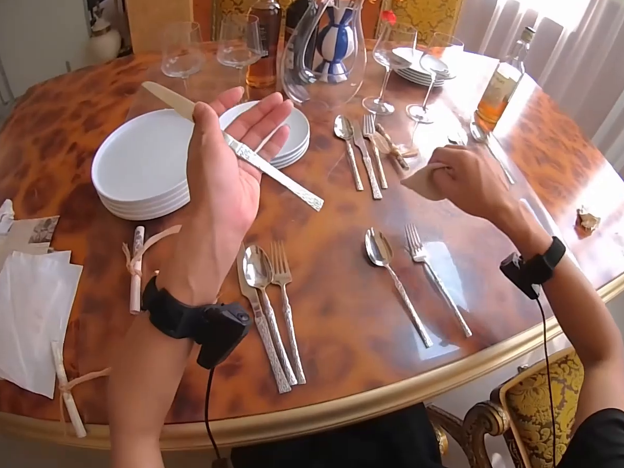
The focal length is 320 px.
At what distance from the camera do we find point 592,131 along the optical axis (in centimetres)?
174.6

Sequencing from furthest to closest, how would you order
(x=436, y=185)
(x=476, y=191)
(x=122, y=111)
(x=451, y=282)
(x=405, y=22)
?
(x=405, y=22), (x=122, y=111), (x=451, y=282), (x=436, y=185), (x=476, y=191)

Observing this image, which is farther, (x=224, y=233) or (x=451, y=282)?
(x=451, y=282)

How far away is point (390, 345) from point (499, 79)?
2.281ft

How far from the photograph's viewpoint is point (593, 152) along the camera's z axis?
769 mm

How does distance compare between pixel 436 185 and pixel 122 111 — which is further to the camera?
pixel 122 111

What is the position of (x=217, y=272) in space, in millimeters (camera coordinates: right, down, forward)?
(-81, 32, 264)

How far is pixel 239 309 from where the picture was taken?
27.3 cm

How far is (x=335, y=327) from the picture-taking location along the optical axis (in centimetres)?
40.9

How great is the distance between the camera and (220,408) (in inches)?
13.14

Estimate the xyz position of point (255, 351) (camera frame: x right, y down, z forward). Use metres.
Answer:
(-0.074, 0.146, 0.382)

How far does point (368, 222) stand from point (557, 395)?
68.6 centimetres

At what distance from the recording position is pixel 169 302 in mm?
249

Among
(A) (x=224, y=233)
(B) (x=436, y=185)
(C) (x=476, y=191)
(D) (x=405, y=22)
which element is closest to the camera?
(A) (x=224, y=233)

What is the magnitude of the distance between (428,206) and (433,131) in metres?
0.240

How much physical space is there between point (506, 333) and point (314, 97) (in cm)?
65.1

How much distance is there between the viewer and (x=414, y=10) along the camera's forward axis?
1272 mm

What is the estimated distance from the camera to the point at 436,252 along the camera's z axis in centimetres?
48.0

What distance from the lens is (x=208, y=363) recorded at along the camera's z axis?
277 millimetres

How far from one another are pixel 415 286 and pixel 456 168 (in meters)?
0.183

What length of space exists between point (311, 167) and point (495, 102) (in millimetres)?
534

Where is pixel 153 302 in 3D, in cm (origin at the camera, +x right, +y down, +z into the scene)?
(-13.6, 5.8, 24.7)

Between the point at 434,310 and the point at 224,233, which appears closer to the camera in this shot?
the point at 224,233
